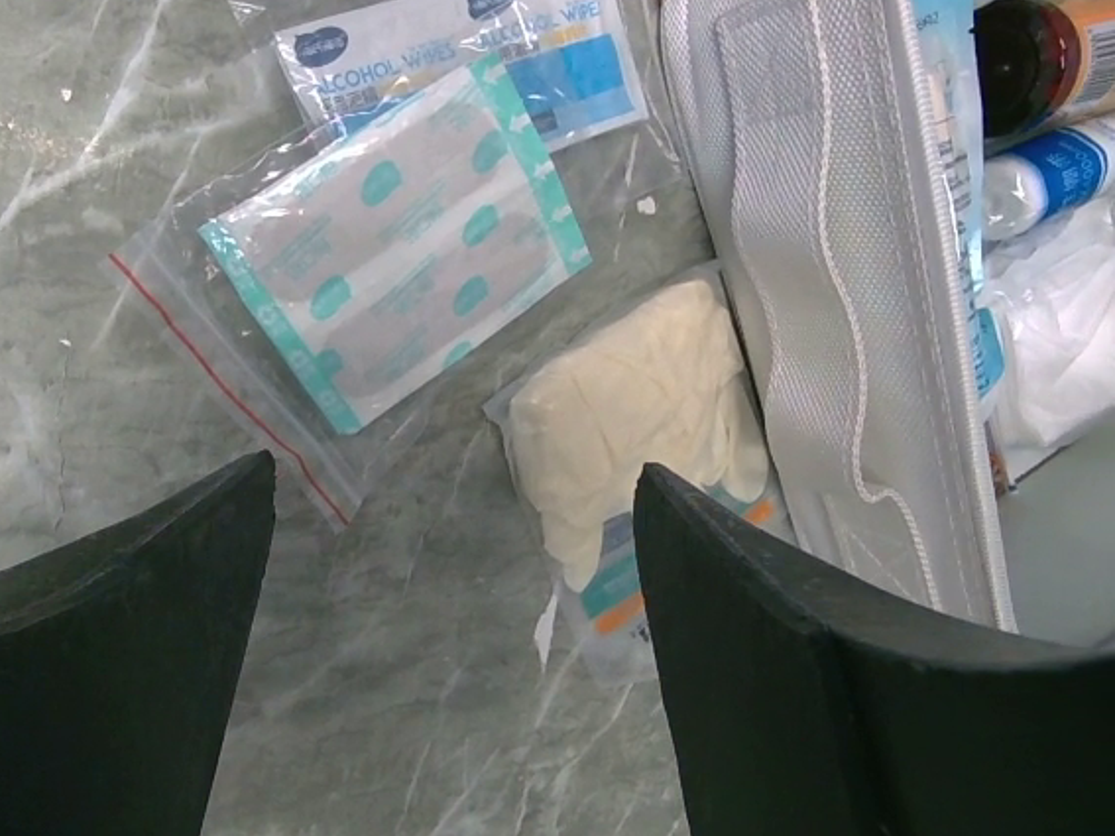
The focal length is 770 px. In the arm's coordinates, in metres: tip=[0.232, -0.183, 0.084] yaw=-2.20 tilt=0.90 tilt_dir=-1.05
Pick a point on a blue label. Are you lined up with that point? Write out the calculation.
Blue label: pixel (1068, 162)
Where the gripper would land if it went straight down: (348, 429)
Gap right in the picture ≈ 0.250 m
Gap up in the picture ≈ 0.088 m
Picture right, in the arm's axes = (cos(yaw), sin(yaw)) = (cos(-2.20), sin(-2.20)) = (-0.589, -0.808)
Picture up, in the arm's axes = (-sin(yaw), cos(yaw)) = (0.808, -0.589)
Move = gap right × picture right + gap up × picture up = 0.250 × (-0.589, -0.808) + 0.088 × (0.808, -0.589) = (-0.076, -0.254) m
New position = tip + move = (0.232, -0.183) + (-0.076, -0.254) = (0.156, -0.437) m
Distance to move = √((-0.076)² + (-0.254)²) = 0.265 m
Lined up (within 0.02 m)? 0.265 ≥ 0.02, so no
